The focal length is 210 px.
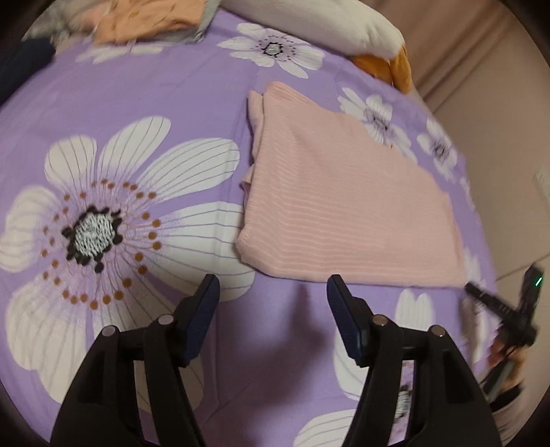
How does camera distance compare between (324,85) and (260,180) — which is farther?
(324,85)

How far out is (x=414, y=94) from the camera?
758 mm

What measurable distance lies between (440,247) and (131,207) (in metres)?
0.385

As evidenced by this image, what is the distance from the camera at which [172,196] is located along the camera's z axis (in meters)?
0.143

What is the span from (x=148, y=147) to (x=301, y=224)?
15.1 centimetres

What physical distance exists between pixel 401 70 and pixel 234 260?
64.0cm

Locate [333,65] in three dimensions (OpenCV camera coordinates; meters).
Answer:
(0.137, -0.387, 0.391)

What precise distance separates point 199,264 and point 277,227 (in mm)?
65

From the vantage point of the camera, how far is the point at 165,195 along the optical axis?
141mm

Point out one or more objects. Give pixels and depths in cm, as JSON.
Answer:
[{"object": "pink garment", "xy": [347, 206], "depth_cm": 20.5}]

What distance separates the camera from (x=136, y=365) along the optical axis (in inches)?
3.19

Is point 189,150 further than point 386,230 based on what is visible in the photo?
No

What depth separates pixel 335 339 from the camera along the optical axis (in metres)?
0.139

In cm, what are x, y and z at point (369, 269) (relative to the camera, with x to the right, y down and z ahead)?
(8.6, 4.0, 17.9)

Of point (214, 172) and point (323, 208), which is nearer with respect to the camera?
point (214, 172)

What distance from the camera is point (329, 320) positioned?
145mm

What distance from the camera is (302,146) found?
22.2cm

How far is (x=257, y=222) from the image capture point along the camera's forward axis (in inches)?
6.15
